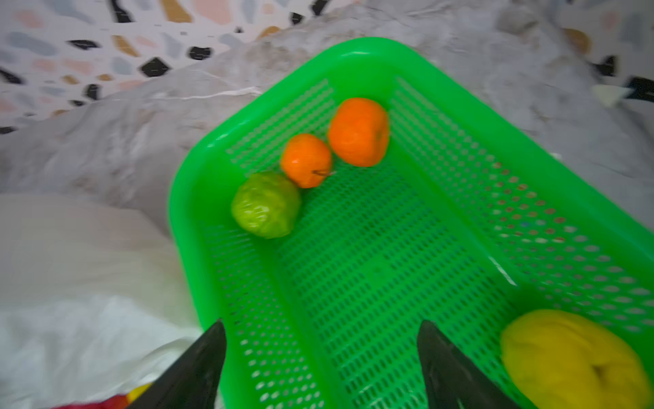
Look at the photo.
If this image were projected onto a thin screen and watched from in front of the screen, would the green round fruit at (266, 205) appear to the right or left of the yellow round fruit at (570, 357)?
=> left
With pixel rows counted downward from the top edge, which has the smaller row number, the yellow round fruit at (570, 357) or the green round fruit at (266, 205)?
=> the green round fruit
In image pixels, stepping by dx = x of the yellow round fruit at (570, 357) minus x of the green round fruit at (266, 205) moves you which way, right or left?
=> right
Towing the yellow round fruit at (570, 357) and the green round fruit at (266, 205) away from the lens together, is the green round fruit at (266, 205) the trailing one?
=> no
